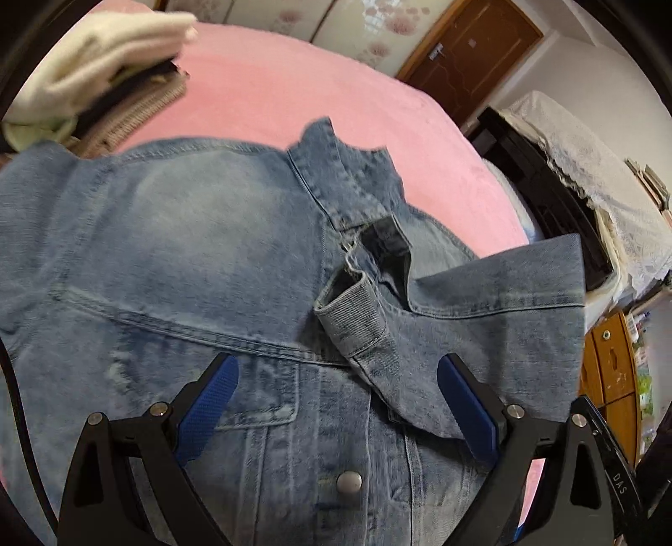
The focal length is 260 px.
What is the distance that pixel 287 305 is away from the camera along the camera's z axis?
0.19m

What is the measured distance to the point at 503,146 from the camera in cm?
118.7

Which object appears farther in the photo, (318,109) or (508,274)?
(318,109)

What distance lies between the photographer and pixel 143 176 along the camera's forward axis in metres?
0.17

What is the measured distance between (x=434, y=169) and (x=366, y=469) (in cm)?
50.6

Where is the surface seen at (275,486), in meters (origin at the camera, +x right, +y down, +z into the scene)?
(-0.036, 0.127, 0.122)

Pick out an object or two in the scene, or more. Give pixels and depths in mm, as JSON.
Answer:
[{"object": "cuff", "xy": [353, 311], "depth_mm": 172}, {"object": "blue denim jacket", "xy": [202, 252], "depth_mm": 175}, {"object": "pink bed", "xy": [294, 97], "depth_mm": 394}]

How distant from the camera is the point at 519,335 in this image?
163 mm

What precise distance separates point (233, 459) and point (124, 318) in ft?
0.37

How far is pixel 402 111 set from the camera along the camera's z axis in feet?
2.04

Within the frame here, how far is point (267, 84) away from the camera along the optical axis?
0.39 m

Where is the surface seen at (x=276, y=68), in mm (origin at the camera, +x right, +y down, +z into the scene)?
(-146, -548, 471)

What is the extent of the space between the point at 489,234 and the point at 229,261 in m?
0.46

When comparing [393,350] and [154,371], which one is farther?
[393,350]

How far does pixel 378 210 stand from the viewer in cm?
27.9

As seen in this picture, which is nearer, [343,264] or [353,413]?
[353,413]

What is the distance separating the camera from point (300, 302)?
0.19 m

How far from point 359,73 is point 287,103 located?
2.132 feet
